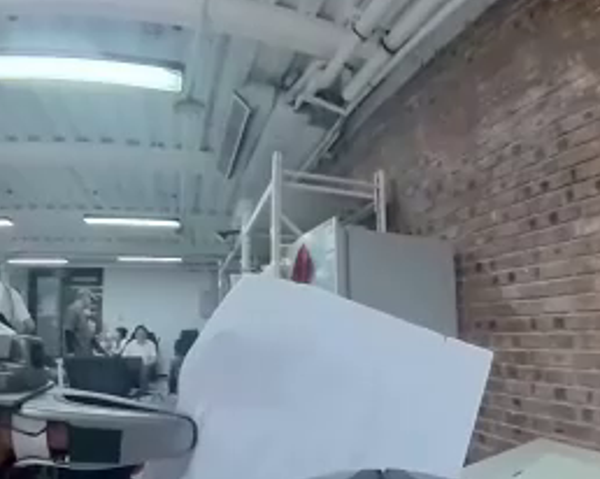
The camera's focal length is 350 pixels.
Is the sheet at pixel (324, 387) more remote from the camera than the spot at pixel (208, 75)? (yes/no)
No

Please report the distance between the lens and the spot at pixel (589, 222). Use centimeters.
84.9

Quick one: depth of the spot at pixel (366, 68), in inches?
73.3

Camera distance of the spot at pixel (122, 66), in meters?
1.820

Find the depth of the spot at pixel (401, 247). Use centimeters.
126.0

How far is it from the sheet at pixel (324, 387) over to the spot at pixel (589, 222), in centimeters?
107.6

